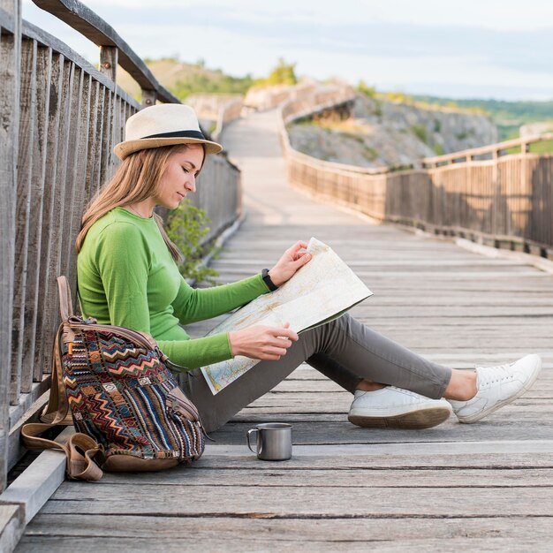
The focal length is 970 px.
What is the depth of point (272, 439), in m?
3.227
